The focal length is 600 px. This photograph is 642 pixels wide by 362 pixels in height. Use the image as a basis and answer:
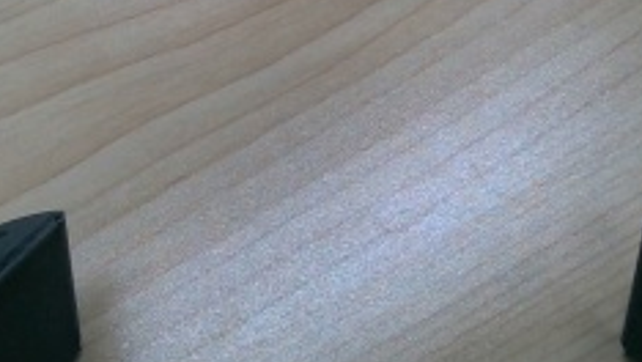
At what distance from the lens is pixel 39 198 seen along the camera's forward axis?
11.0cm

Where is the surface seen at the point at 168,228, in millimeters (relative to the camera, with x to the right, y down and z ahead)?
(-28, 9, 108)

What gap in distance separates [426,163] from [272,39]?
0.043m

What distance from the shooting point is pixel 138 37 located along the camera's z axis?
0.128m

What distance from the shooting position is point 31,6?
132 mm

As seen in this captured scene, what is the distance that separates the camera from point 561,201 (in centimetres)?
11.2

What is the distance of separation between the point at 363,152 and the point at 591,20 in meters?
0.062

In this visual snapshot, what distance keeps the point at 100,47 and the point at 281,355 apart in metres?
0.076

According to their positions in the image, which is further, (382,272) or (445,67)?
(445,67)

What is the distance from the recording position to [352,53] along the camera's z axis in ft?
0.419

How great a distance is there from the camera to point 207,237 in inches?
4.22

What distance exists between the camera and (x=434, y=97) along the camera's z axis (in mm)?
123

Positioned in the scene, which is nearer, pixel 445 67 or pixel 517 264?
pixel 517 264

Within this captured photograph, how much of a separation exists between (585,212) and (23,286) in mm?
95

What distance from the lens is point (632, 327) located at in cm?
9.5

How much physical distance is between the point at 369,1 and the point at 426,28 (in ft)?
0.048

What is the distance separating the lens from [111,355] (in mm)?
97

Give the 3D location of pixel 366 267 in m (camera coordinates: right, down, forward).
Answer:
(0.008, 0.015, 0.105)

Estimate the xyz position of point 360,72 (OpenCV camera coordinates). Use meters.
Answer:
(0.008, -0.022, 0.125)
